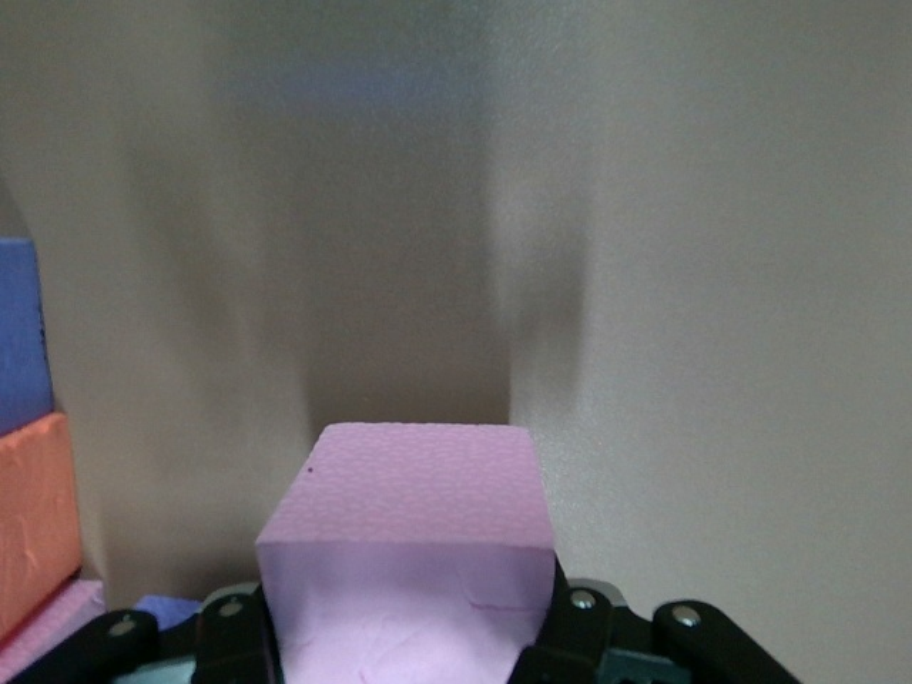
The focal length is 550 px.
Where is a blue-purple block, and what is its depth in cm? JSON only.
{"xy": [20, 337], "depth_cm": 17.5}
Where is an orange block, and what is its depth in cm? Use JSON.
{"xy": [33, 499], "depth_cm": 17.9}
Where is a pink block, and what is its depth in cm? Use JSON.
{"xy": [409, 550], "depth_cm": 10.6}
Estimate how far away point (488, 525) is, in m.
0.111
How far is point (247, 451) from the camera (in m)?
0.194
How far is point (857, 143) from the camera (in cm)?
17.2
